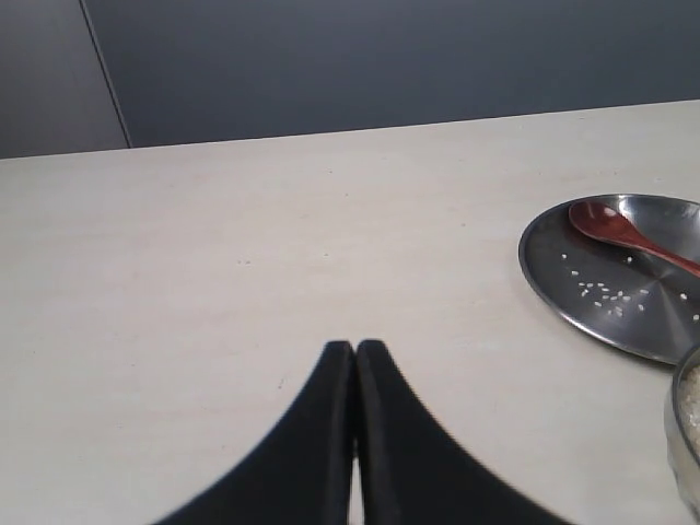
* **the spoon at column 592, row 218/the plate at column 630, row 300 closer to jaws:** plate
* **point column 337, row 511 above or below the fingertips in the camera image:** below
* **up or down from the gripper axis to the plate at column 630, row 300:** down
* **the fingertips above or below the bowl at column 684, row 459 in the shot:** above
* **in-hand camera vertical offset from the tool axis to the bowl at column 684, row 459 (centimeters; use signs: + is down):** +10.0
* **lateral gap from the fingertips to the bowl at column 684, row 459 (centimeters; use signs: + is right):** +14.3
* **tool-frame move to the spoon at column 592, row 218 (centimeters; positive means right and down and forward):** (+21.0, +7.7, +34.6)
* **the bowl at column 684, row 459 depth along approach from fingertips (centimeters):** 8.5
